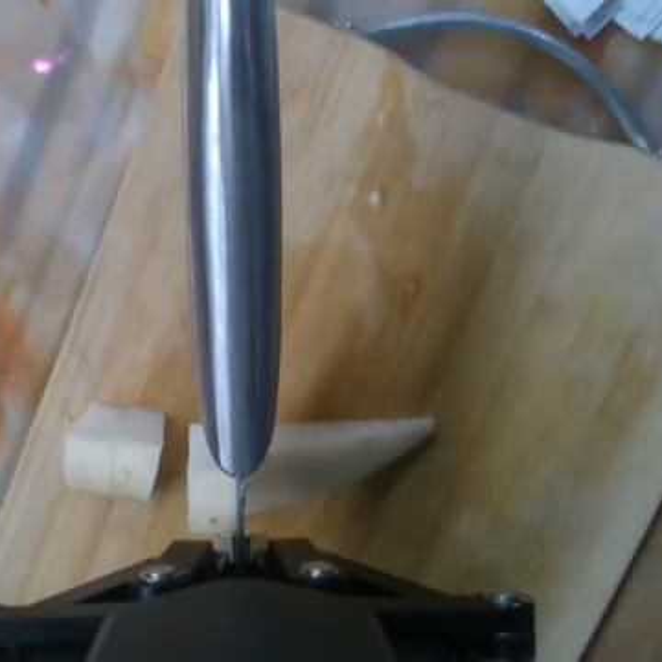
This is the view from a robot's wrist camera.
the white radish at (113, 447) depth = 29.3cm.
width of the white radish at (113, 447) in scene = 3.4cm.
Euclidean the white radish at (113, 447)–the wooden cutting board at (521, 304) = 15.9cm.
